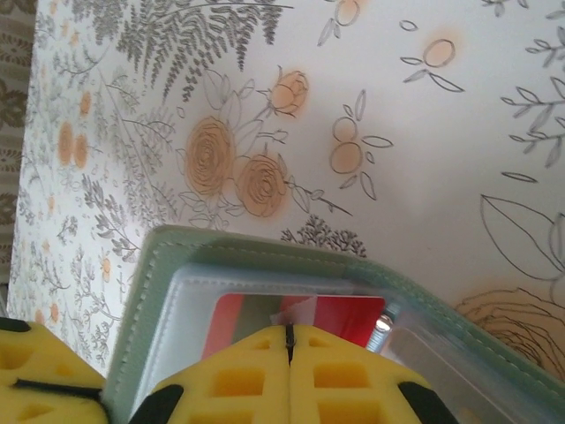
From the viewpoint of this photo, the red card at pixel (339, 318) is 4 inches away.
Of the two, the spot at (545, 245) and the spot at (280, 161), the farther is the spot at (280, 161).
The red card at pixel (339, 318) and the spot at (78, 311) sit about 11 inches from each other.
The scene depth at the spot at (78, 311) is 12 inches.
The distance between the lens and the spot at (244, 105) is 6 inches.
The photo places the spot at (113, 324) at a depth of 10 inches.
